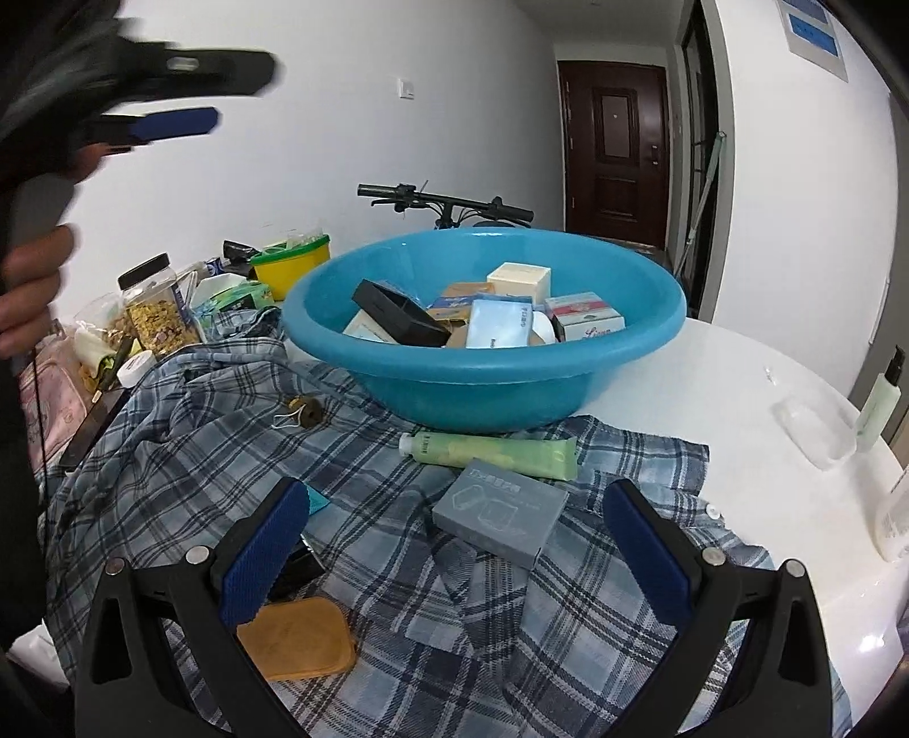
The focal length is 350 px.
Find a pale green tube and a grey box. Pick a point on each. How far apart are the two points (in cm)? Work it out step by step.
Pale green tube: at (495, 449), depth ≈ 22.1 cm
Grey box: at (503, 511), depth ≈ 17.8 cm
Offset across the image ≈ 2.6 cm
Depth offset = 22.1 − 17.8 = 4.3 cm
Total distance = √(offset across the image² + depth offset²) = √(2.6² + 4.3²) = 5.0 cm
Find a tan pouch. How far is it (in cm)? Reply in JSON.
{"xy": [299, 639], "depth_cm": 12.2}
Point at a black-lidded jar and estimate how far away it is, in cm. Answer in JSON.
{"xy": [157, 307], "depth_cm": 35.8}
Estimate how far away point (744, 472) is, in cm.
19.2
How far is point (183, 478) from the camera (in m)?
0.229
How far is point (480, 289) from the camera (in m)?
0.360
